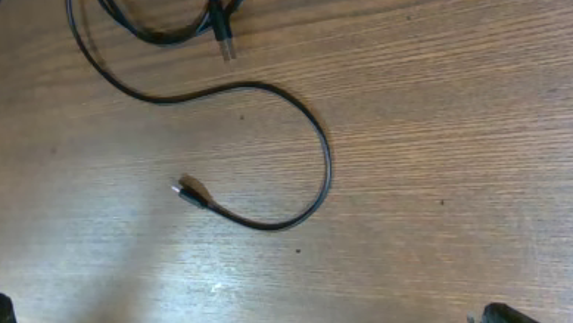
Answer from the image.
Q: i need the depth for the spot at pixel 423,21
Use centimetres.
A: 24.6 cm
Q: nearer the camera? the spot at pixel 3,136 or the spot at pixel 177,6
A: the spot at pixel 177,6
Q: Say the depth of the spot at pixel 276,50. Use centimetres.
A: 28.2 cm
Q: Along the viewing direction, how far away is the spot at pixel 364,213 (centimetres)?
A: 30.1 cm
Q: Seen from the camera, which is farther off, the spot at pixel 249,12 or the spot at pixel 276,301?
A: the spot at pixel 276,301
